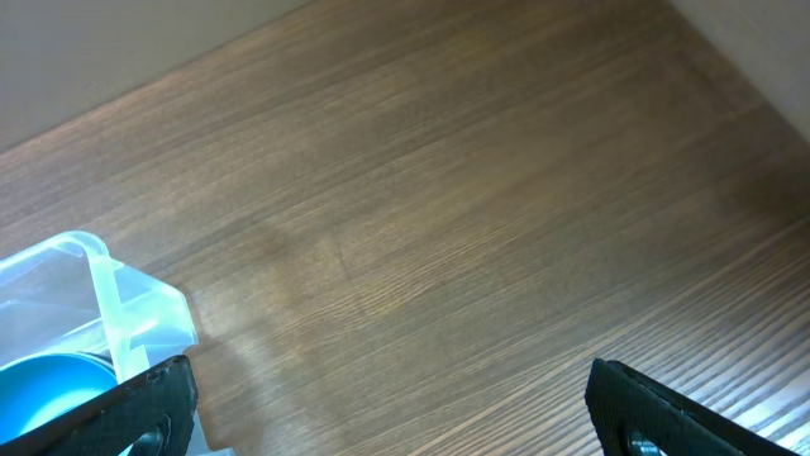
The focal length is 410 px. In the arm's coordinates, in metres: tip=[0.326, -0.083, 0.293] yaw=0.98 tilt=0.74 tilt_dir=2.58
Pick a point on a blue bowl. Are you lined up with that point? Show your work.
Blue bowl: pixel (48, 381)
Going straight down, the gripper lands at: (413, 362)
Gap right in the image ≈ -0.313 m
Gap up in the image ≈ -0.017 m
Image right, in the arm's axes = (cos(yaw), sin(yaw)) = (cos(0.98), sin(0.98)) = (0.557, 0.830)
Image up, in the arm's axes = (-sin(yaw), cos(yaw)) = (-0.830, 0.557)
Move = gap right · image right + gap up · image up = -0.313 · (0.557, 0.830) + (-0.017) · (-0.830, 0.557) = (-0.160, -0.269) m
New position = tip + move = (0.326, -0.083) + (-0.160, -0.269) = (0.166, -0.352) m
Length of the move = √((-0.160)² + (-0.269)²) = 0.313 m
Lined up (within 0.02 m)? 0.313 ≥ 0.02, so no
